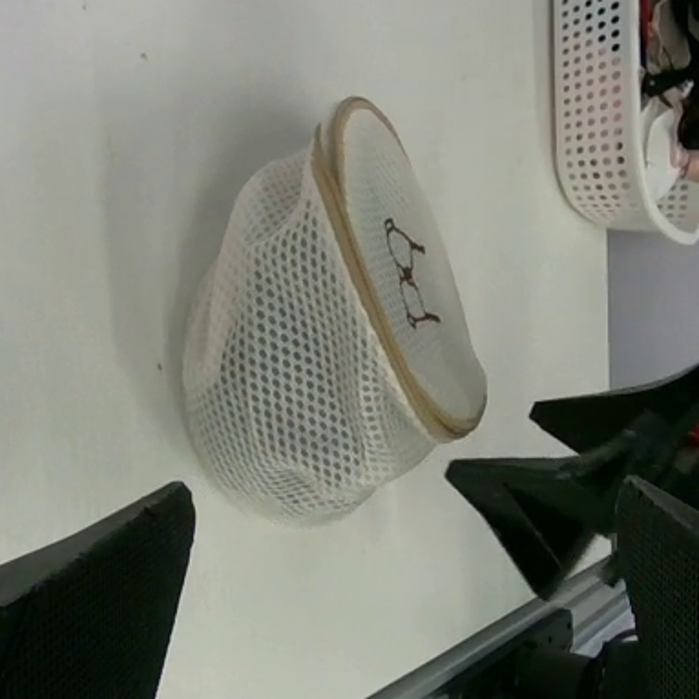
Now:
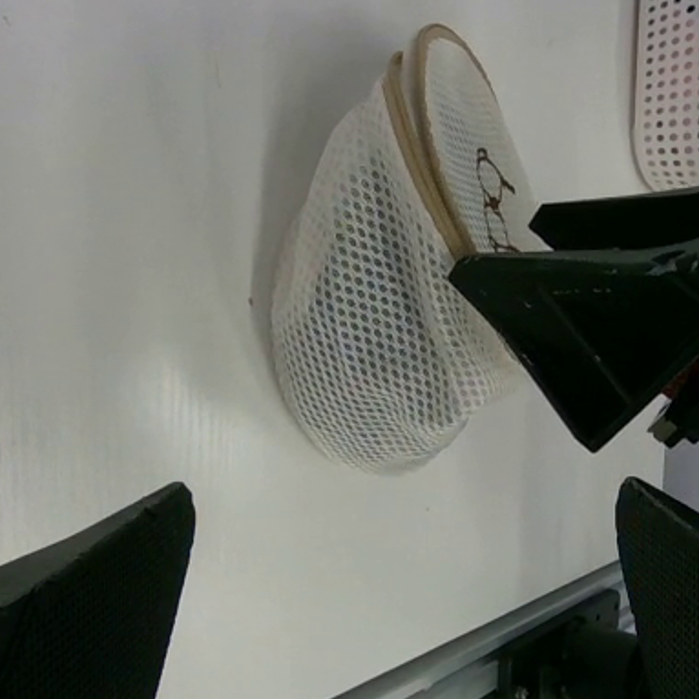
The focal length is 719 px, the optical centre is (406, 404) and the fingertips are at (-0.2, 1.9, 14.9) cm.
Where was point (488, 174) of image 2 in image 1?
[398, 244]
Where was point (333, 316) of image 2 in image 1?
[247, 388]
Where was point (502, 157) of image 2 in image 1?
[413, 218]
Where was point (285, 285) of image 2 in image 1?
[196, 352]
